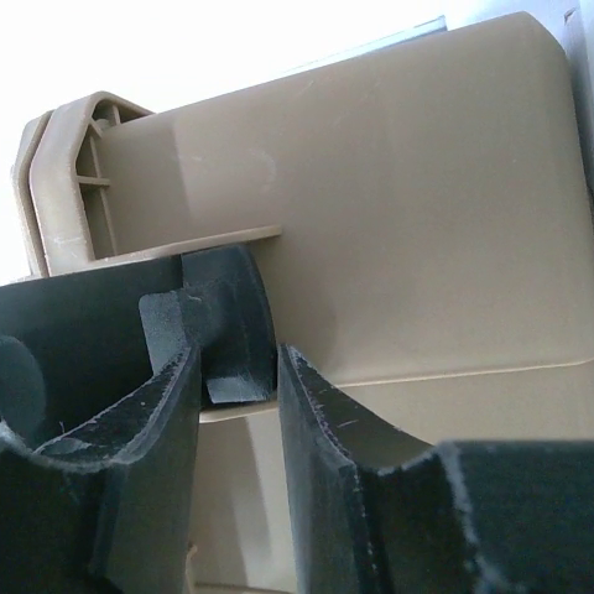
If this picture were rotated 90 degrees clockwise, which of the black latch at pixel (220,305) or the tan hinge lug at pixel (72,185) would be further left? The black latch.
Viewing this image upside down (turned, not mirrored), which side of the black latch at pixel (220,305) is the tan hinge lug at pixel (72,185) on, right or left? Right.
Suppose the tan hinge lug at pixel (72,185) was accidentally set down in the black latch at pixel (220,305)'s spot. To return it, should it go left or right in this view? Left.
